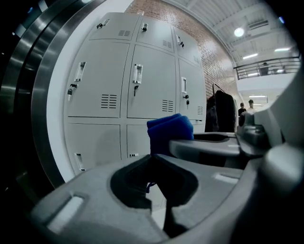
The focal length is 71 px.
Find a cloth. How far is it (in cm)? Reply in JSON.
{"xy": [168, 133], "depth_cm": 11.3}
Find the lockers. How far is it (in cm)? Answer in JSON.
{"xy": [142, 80], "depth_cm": 32.3}
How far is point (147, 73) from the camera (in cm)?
32.8
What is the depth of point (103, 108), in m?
0.275
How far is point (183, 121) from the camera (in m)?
0.106
